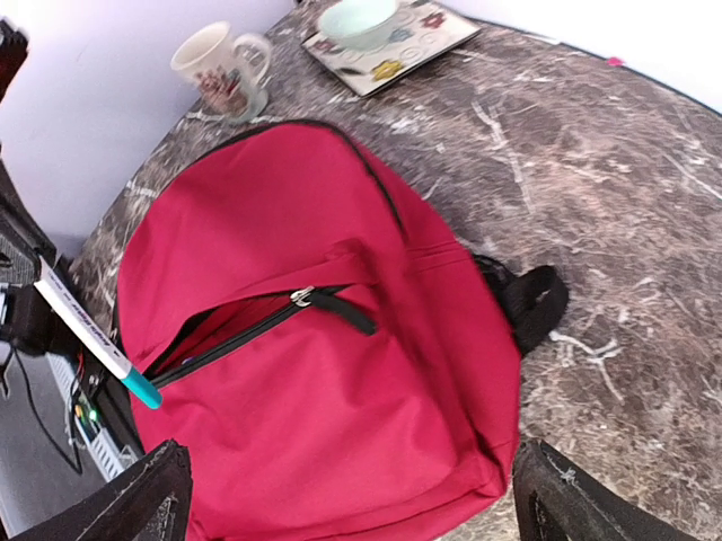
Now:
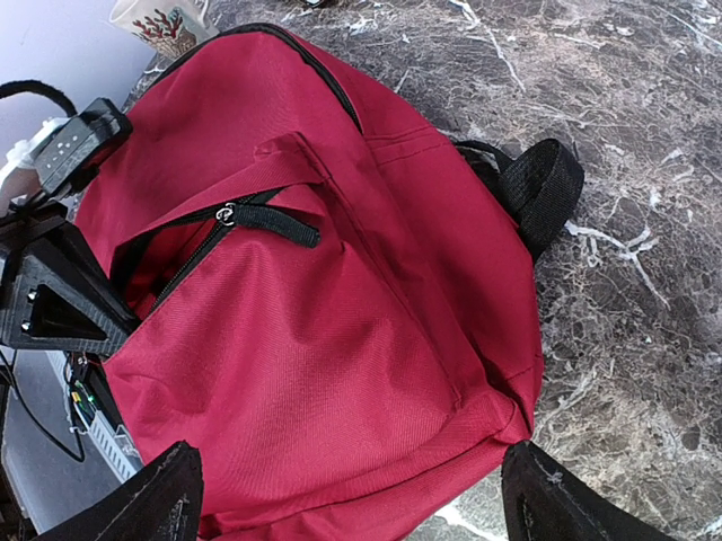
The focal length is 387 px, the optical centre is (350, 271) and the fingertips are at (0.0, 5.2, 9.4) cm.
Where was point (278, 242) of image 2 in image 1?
[342, 326]
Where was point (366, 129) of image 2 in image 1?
[410, 241]
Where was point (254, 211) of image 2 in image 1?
[327, 299]
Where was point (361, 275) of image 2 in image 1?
[400, 361]
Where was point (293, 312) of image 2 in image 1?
[346, 382]
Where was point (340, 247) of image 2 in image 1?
[385, 337]
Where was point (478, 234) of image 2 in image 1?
[483, 336]
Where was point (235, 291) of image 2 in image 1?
[299, 355]
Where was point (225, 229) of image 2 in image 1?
[297, 307]
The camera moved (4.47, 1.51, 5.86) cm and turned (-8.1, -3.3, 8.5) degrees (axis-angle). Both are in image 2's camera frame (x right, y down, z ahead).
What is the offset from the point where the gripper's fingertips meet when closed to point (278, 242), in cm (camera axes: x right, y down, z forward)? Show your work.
Same point in image 1: (342, 326)
Lens distortion: small
Corrected for the turn = (342, 326) rotated by (8.1, 3.3, -8.5) degrees = (368, 270)
Disparity in x = 368 - 278 = 90 px
Pixels from centre = 368 - 350 = 18 px
Depth = (focal length * move right - pixels from centre * move ahead) / disparity = (387 * 4.47 - 18 * 5.86) / 90 = (1729.89 - 105.48) / 90 = 1624.41 / 90 = 18.0 cm
Right of the camera = (x - centre x) * depth / focal length = (278 - 350) * 18.0 / 387 = -3.3 cm
Down from the camera = (y - centre y) * depth / focal length = (242 - 271) * 18.0 / 387 = -1.3 cm
Offset = (right, down, depth) - fingertips = (-3.3, -1.3, 18.0) - (0.0, 5.2, 9.4) = (-3.3, -6.5, 8.6) cm
Between the fingers? no
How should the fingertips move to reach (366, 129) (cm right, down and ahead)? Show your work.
Same point in image 1: (410, 241)
Lens distortion: small
Corrected for the turn = (410, 241) rotated by (8.1, 3.3, -8.5) degrees = (425, 174)
Disparity in x = 425 - 366 = 59 px
Pixels from centre = 425 - 350 = 75 px
Depth = (focal length * move right - pixels from centre * move ahead) / disparity = (387 * 4.47 - 75 * 5.86) / 59 = (1729.89 - 439.5) / 59 = 1290.39 / 59 = 21.9 cm
Right of the camera ≈ 0.9 cm
Down from the camera ≈ -8.4 cm
Offset = (right, down, depth) - fingertips = (0.9, -8.4, 21.9) - (0.0, 5.2, 9.4) = (0.9, -13.6, 12.5) cm
Between the fingers? no
